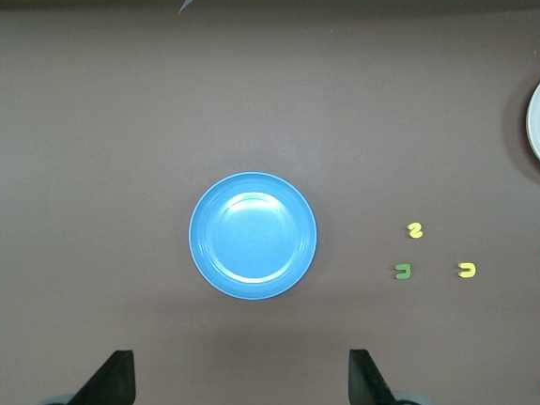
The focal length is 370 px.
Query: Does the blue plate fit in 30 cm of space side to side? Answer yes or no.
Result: Yes.
